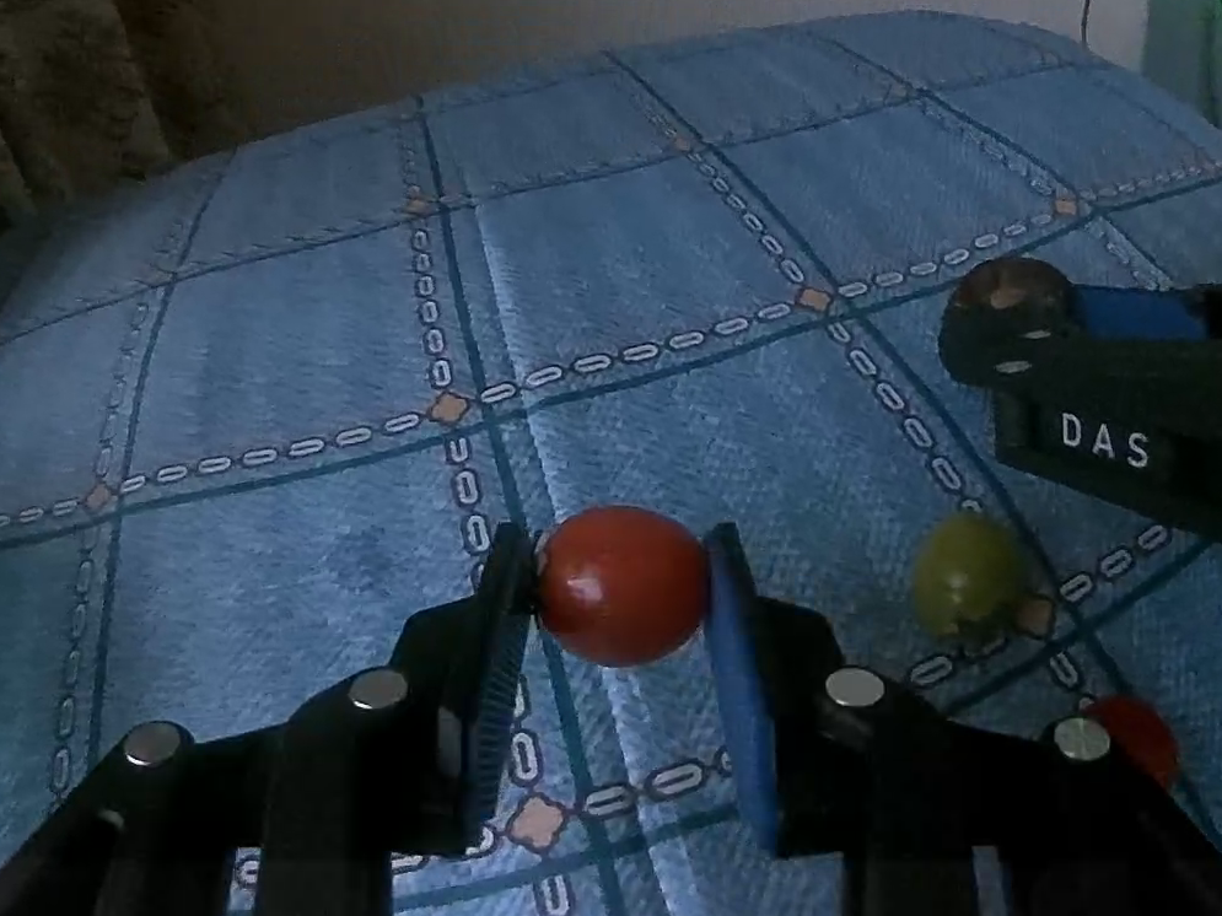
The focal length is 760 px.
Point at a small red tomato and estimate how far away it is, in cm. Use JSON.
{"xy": [620, 587], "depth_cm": 10.5}
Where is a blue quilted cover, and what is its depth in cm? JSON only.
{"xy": [219, 421], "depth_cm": 23.2}
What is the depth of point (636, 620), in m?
0.105
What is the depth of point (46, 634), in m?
0.169
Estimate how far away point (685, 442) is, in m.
0.214
